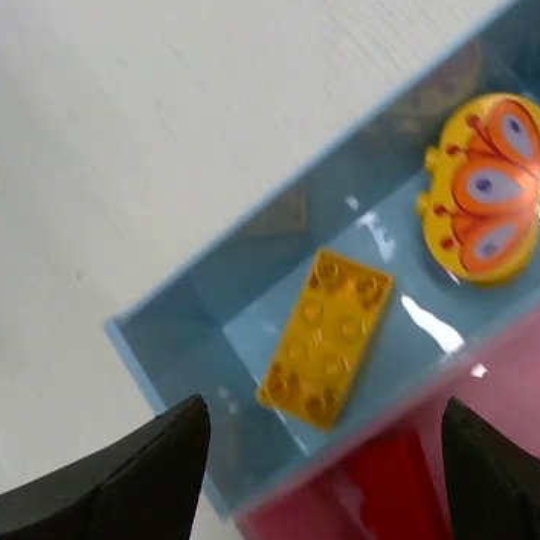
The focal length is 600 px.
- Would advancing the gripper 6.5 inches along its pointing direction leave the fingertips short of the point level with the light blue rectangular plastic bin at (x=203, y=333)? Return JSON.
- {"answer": false}
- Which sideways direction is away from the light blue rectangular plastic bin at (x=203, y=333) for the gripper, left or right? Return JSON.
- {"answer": "right"}
